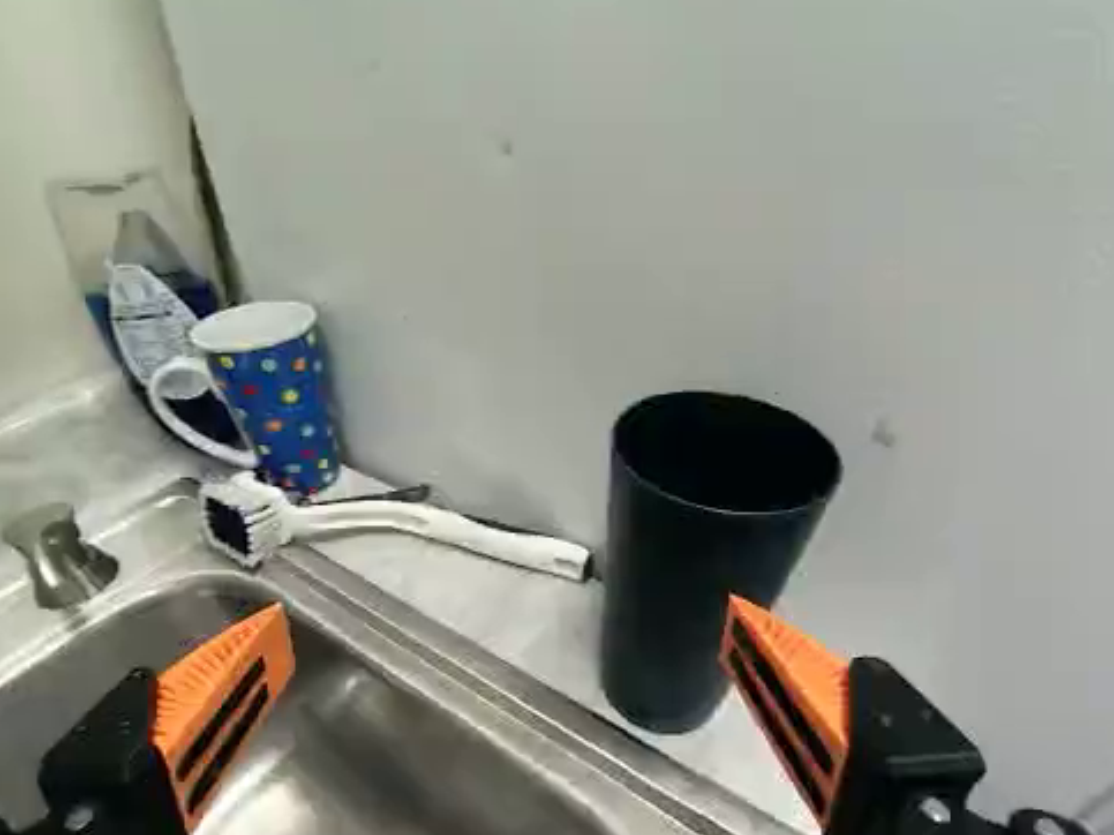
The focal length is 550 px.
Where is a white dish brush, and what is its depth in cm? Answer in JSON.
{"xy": [252, 520], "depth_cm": 38.3}
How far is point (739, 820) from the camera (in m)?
0.266
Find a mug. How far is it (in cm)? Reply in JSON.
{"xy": [261, 354], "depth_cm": 37.8}
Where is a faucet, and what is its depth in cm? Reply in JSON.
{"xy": [72, 570], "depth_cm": 38.1}
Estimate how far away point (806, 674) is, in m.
0.136
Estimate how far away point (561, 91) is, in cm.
24.5
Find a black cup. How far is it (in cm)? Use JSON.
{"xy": [723, 480], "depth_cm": 27.7}
